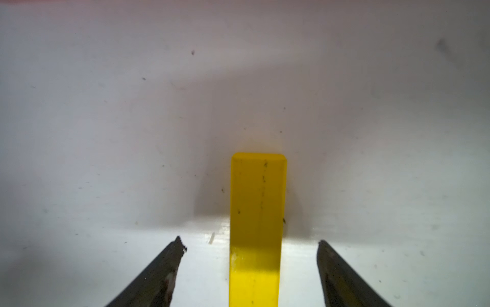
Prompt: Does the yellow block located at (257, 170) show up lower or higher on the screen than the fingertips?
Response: The yellow block located at (257, 170) is higher in the 2D image.

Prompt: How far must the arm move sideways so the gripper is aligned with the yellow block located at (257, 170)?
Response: Close to 0.6 cm right.

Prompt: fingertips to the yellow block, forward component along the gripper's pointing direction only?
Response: 1.2 cm along the approach axis.

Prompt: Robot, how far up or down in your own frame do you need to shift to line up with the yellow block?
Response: That's 4.1 cm up, gripper frame.

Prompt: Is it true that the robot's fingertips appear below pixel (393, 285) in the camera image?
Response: No.

